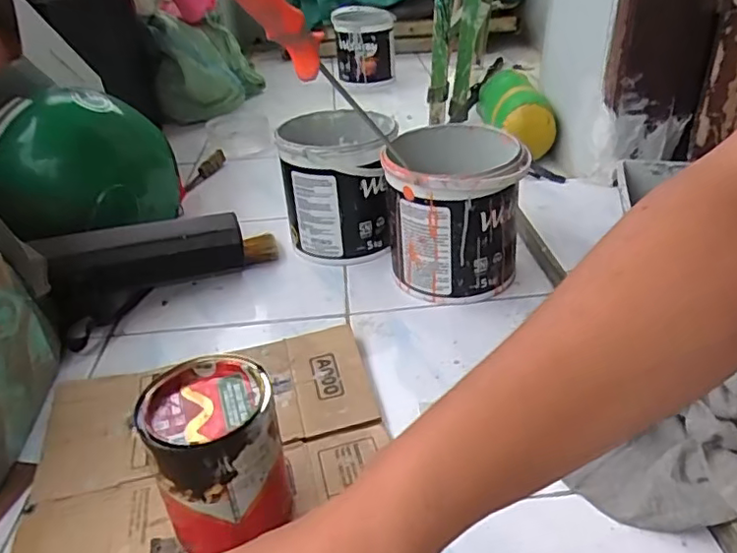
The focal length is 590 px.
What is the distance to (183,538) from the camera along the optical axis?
1.684 feet

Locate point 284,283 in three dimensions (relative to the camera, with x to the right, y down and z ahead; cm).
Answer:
(-11.8, 1.0, 86.0)

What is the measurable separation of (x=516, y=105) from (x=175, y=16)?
35.69 inches

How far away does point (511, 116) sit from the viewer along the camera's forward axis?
1.149m

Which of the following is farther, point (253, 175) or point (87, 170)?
point (253, 175)

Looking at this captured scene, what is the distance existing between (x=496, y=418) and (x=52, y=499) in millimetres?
494

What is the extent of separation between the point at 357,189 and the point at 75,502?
19.46 inches

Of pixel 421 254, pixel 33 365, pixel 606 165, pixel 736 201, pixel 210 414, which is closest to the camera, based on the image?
pixel 736 201

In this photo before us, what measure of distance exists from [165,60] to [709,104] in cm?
118.5

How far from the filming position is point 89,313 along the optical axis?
0.801 m

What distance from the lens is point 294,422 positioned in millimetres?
610

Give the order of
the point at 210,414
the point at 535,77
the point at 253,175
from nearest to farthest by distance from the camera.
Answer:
the point at 210,414, the point at 253,175, the point at 535,77

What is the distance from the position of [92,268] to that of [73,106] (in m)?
0.247

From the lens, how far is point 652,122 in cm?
98.3

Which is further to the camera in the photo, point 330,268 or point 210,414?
point 330,268

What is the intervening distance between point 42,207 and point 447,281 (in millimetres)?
525

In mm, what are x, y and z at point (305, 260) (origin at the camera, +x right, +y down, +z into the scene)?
(-94, -25, 900)

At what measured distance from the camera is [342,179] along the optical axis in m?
0.822

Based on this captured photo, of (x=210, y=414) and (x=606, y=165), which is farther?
(x=606, y=165)

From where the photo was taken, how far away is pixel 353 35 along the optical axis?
175.8cm

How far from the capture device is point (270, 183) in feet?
4.104

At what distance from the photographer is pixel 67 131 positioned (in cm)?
85.3

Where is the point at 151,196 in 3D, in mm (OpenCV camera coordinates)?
(-347, -130, 968)
